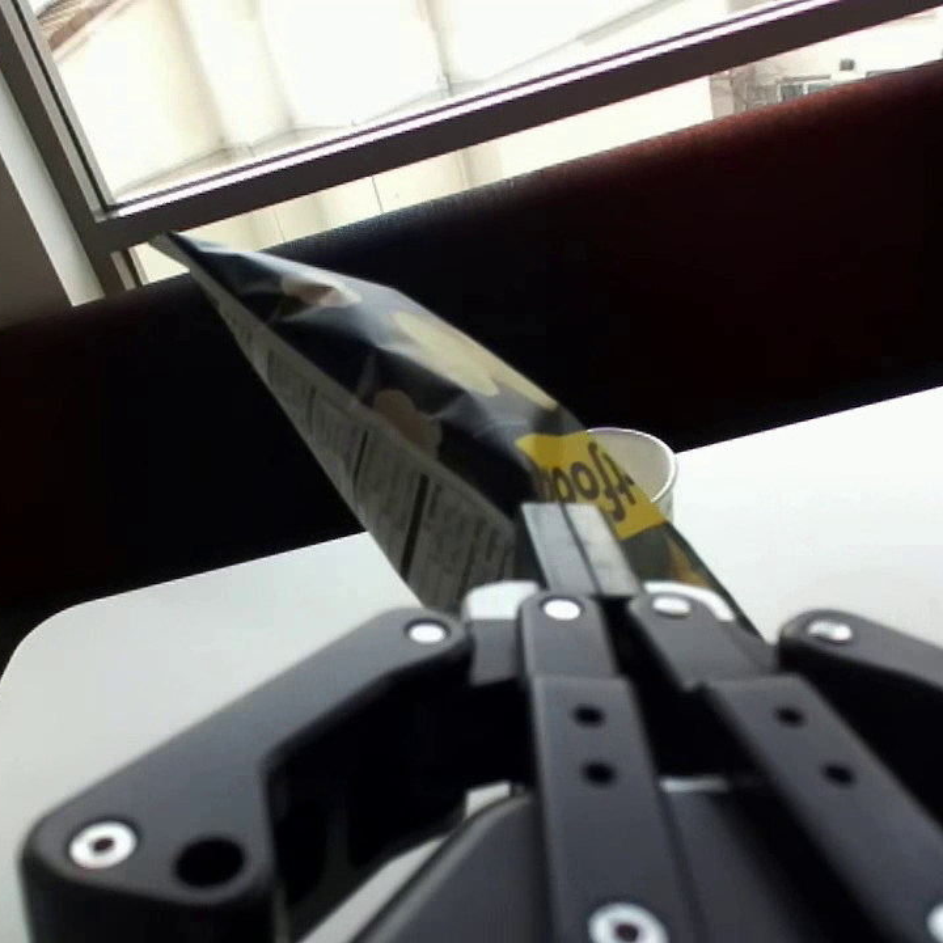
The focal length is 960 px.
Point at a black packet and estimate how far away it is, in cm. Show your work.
Position in the image: (444, 393)
Endpoints: (338, 492), (507, 364)
Size in the image = √((507 - 338)² + (492 - 364)²) = 212 px
Actual size ≈ 4.4 cm
Depth = focal length · actual size / size in the image = 960 · 4.4 / 212 = 19.9 cm
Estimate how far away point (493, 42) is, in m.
1.286
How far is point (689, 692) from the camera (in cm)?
10.9
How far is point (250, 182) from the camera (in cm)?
121.9
